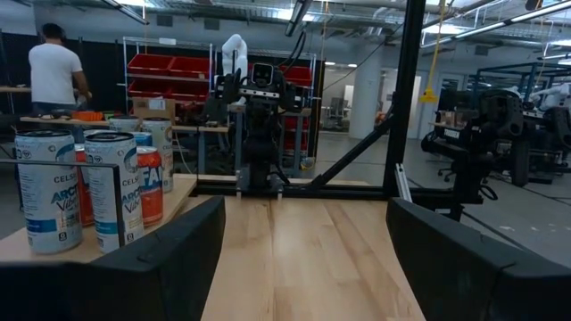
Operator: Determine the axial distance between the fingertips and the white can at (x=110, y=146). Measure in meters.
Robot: Roughly 0.229 m.
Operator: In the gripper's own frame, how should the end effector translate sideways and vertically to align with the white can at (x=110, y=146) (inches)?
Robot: Move 8.7 in to the left and 1.7 in down.
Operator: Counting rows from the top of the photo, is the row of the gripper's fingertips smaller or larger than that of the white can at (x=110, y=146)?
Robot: The row number is larger for the gripper's fingertips.
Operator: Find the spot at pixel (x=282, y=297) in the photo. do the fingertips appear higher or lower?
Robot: The fingertips are higher in the photo.
